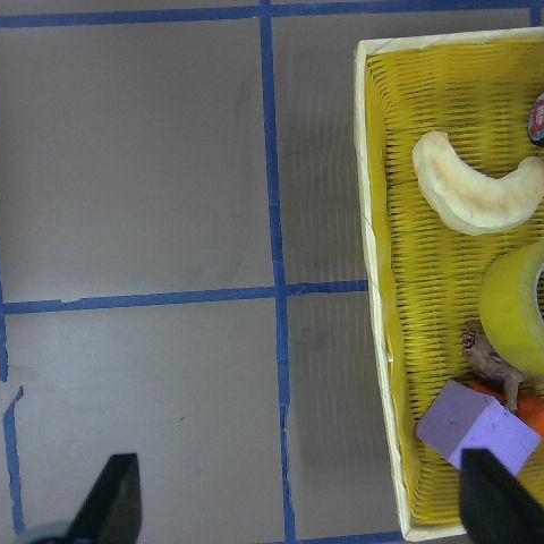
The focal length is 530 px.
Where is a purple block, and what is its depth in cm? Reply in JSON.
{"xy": [465, 418], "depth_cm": 41.4}
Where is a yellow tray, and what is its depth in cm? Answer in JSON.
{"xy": [470, 85], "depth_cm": 44.0}
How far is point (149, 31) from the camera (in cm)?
43.4
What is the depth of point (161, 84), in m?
0.44
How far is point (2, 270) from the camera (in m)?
0.45
